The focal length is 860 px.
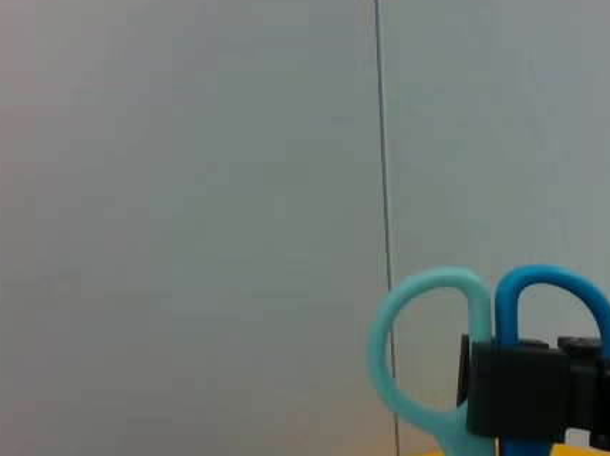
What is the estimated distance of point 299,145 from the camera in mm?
462

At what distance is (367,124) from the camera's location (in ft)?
1.62

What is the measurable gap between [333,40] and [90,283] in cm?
19.5

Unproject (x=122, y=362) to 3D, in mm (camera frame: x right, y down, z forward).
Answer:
(-83, 61, 392)

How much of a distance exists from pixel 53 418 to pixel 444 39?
32.2cm

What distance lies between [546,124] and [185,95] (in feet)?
0.93

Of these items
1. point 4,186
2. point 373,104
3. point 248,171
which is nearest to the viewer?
point 4,186

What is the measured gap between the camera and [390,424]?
493 millimetres

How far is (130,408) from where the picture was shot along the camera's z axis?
0.39m

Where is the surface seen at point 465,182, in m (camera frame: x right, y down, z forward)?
(0.100, -0.028, 0.543)

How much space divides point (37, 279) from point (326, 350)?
0.540ft

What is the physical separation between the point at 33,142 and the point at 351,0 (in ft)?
0.68

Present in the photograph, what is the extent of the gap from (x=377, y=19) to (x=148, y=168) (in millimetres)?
177

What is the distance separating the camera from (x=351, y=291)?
480mm

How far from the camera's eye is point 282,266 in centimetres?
45.1

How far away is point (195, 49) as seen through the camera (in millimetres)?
424

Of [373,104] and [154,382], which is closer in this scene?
[154,382]

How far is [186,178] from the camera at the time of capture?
417 millimetres

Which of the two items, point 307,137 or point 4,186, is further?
point 307,137

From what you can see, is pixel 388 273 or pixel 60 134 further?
pixel 388 273

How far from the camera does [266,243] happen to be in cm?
44.5

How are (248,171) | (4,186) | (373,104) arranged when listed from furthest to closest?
(373,104) → (248,171) → (4,186)

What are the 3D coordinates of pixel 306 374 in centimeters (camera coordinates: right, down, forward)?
(0.1, 7.8, 45.7)
